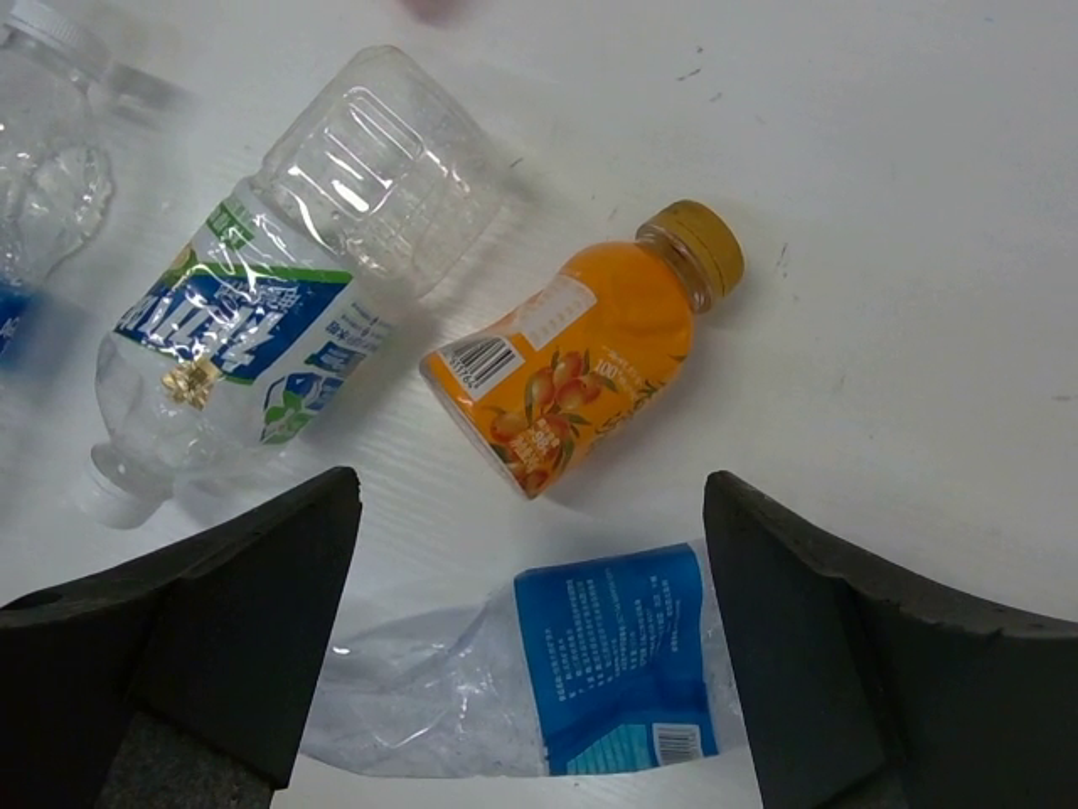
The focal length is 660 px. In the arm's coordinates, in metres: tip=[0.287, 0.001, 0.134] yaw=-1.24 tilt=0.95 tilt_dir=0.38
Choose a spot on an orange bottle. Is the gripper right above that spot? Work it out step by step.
Orange bottle: pixel (548, 380)
Where the gripper would land: (549, 474)
Offset right in the picture ≈ 0.001 m
Offset up in the picture ≈ 0.029 m
Picture right, in the arm's axes = (cos(yaw), sin(yaw)) = (cos(-1.24), sin(-1.24)) = (0.325, -0.946)
Picture up, in the arm's axes = (-sin(yaw), cos(yaw)) = (0.946, 0.325)
Move = offset right × picture right + offset up × picture up = 0.001 × (0.325, -0.946) + 0.029 × (0.946, 0.325) = (0.028, 0.008) m
Target = tip + move = (0.287, 0.001) + (0.028, 0.008) = (0.315, 0.009) m
Length of the move = √(0.028² + 0.008²) = 0.029 m
Lined up (within 0.02 m)? 0.029 ≥ 0.02, so no
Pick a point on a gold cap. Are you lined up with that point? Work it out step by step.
Gold cap: pixel (691, 223)
Where the gripper would land: (549, 474)
Offset right in the picture ≈ 0.048 m
Offset up in the picture ≈ 0.088 m
Picture right, in the arm's axes = (cos(yaw), sin(yaw)) = (cos(-1.24), sin(-1.24)) = (0.325, -0.946)
Picture up, in the arm's axes = (-sin(yaw), cos(yaw)) = (0.946, 0.325)
Move = offset right × picture right + offset up × picture up = 0.048 × (0.325, -0.946) + 0.088 × (0.946, 0.325) = (0.099, -0.017) m
Target = tip + move = (0.287, 0.001) + (0.099, -0.017) = (0.386, -0.016) m
Length of the move = √(0.099² + (-0.017)²) = 0.100 m
Lined up (within 0.02 m)? 0.100 ≥ 0.02, so no
